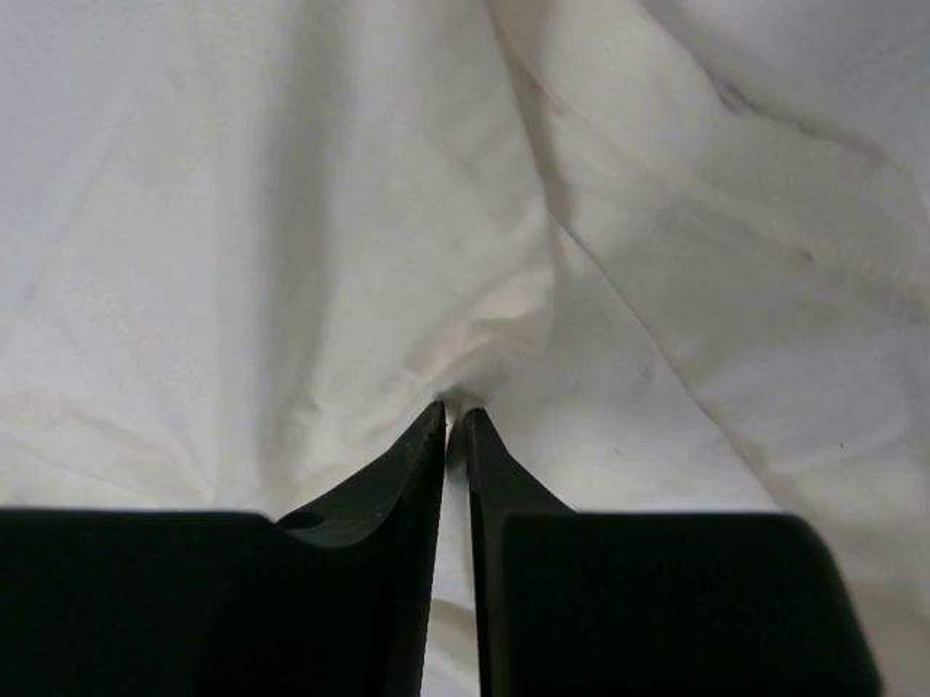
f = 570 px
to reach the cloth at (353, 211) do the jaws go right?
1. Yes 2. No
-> 2. No
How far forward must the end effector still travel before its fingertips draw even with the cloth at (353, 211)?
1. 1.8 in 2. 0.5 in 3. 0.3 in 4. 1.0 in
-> 1. 1.8 in
